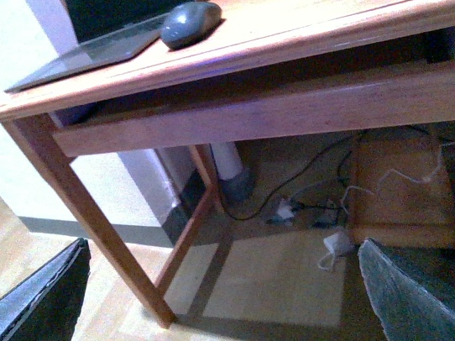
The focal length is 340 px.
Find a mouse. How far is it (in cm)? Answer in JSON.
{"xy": [192, 20], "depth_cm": 35.7}
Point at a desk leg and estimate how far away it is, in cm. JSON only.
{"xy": [30, 132], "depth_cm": 55.8}
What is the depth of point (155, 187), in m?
1.068
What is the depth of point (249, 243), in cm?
106.7
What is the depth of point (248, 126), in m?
0.368
